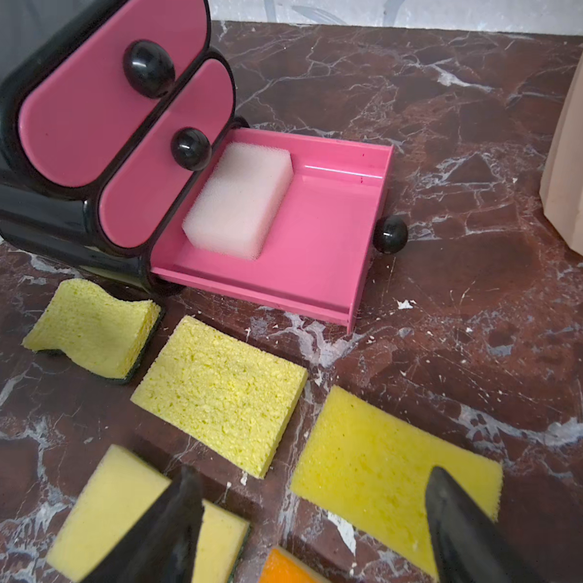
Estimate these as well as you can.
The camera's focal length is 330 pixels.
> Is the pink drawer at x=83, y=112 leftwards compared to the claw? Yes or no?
yes
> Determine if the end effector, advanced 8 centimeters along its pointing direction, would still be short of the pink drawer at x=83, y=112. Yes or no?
yes
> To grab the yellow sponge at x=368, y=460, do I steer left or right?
right
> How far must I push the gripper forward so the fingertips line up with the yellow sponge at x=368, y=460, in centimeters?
about 8.2 centimeters
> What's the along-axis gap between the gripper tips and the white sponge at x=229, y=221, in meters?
about 0.231 meters
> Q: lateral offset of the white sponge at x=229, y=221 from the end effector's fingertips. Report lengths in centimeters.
left 7.7 centimeters
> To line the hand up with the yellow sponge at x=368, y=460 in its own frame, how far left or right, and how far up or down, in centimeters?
right 3.6 centimeters, down 9.6 centimeters
